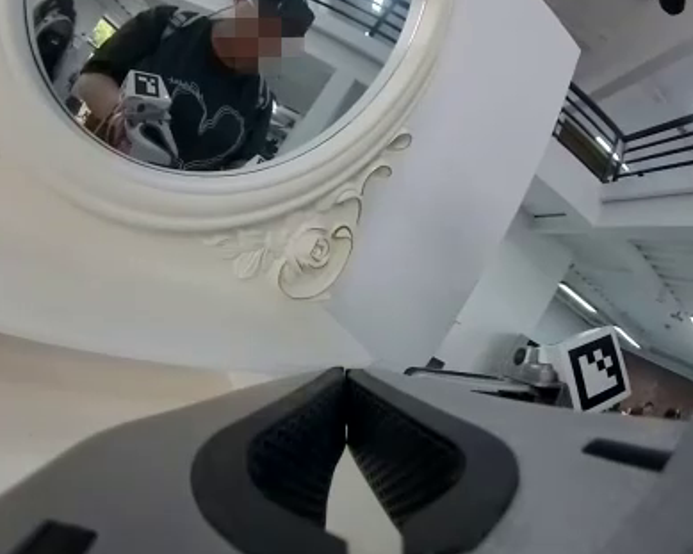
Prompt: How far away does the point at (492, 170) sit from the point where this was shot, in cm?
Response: 64.3 cm

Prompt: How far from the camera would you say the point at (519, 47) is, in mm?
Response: 551 mm

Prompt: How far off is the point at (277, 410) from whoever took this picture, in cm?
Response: 7.3 cm

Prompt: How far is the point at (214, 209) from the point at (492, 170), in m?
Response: 0.699 m

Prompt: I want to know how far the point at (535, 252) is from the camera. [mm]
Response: 3285 mm

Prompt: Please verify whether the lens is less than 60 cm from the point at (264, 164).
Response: yes

